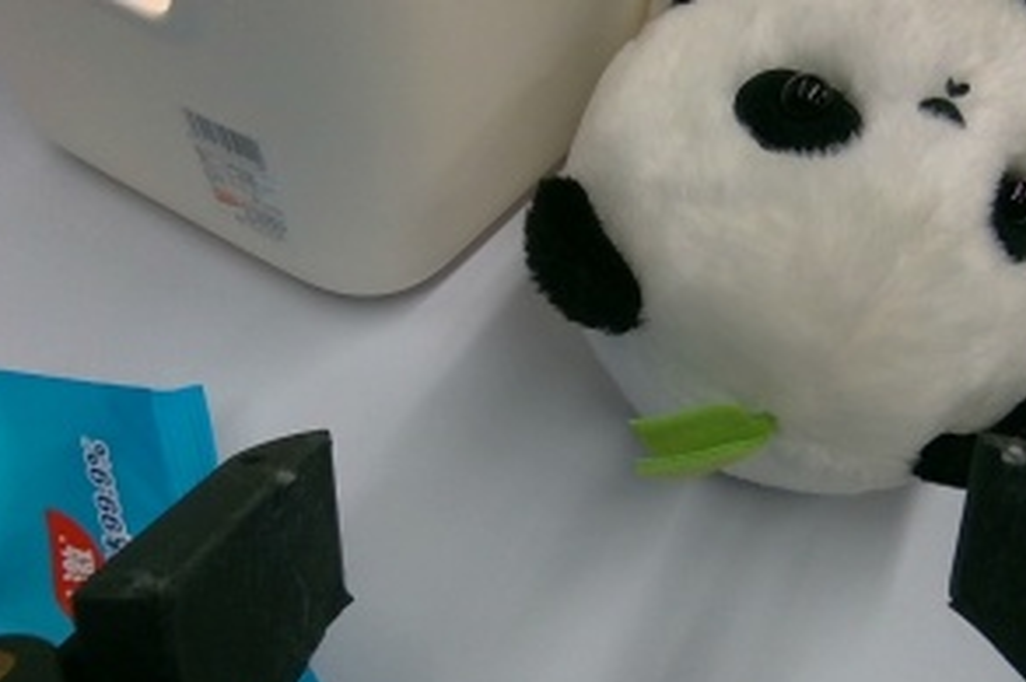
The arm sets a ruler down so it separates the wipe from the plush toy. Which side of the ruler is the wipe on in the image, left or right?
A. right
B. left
B.

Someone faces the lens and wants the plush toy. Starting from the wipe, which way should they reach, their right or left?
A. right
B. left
B.

